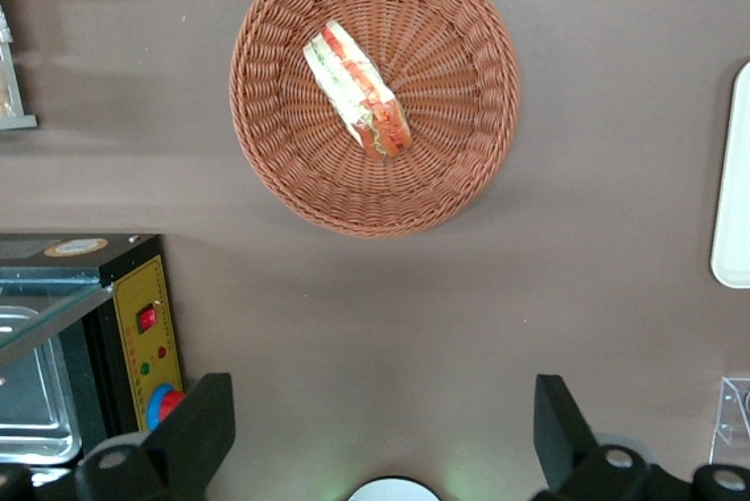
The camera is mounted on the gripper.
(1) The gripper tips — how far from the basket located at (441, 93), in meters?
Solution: The fingertips are 0.431 m from the basket located at (441, 93).
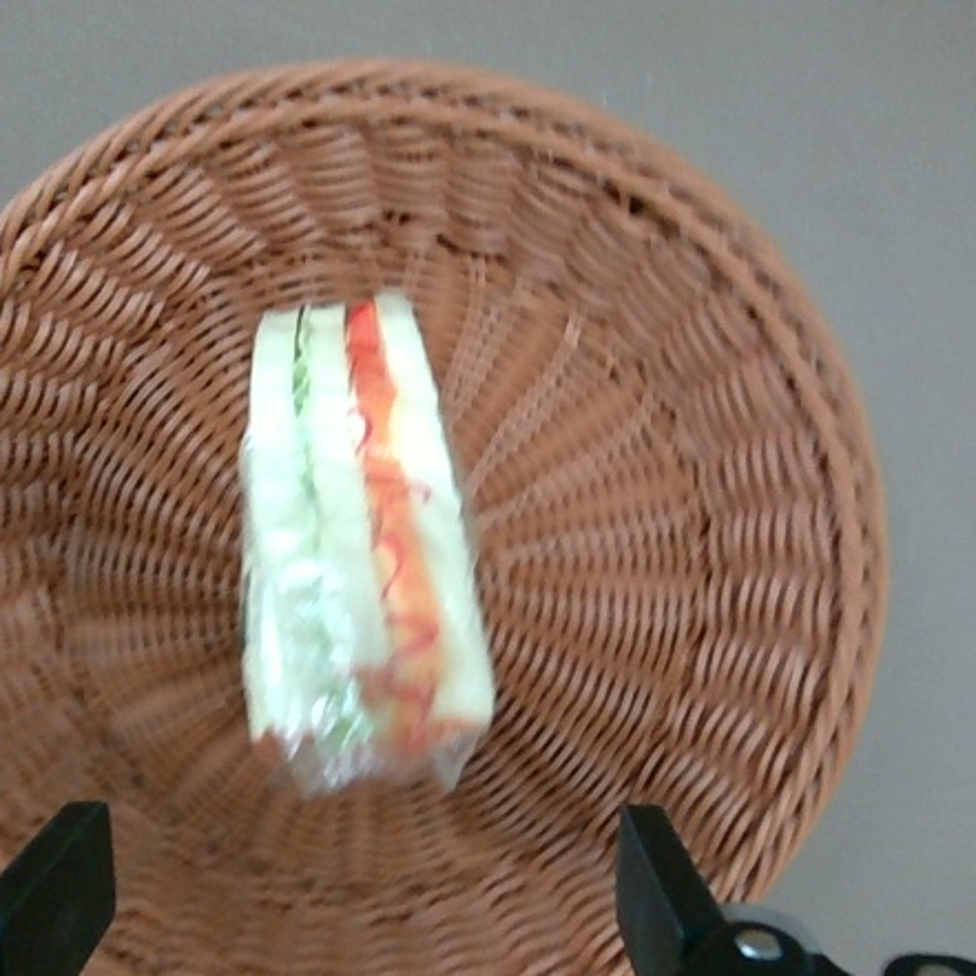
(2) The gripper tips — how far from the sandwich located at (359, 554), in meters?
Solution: The fingertips are 0.057 m from the sandwich located at (359, 554).
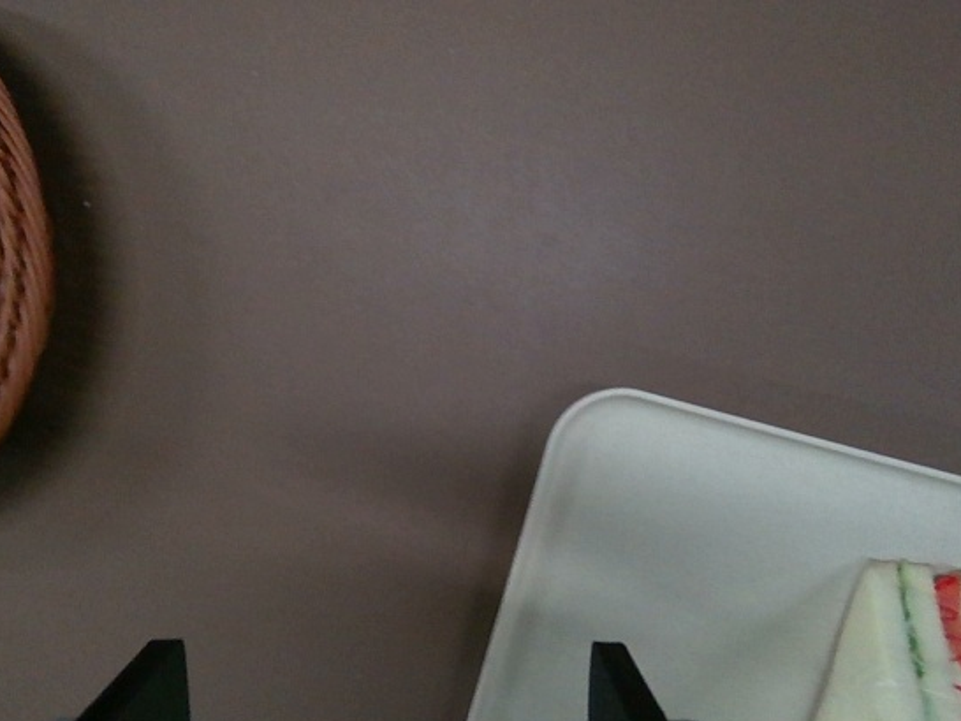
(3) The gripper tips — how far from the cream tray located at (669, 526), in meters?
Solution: The fingertips are 0.199 m from the cream tray located at (669, 526).
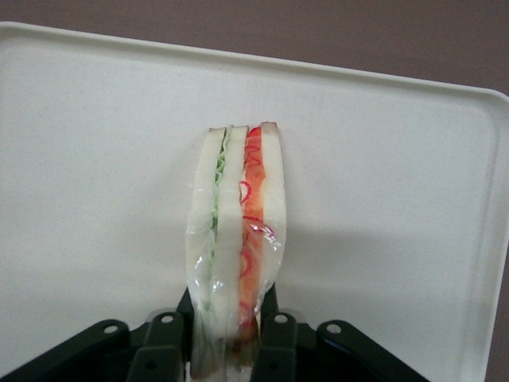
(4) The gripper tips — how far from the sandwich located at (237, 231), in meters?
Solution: The fingertips are 0.045 m from the sandwich located at (237, 231).
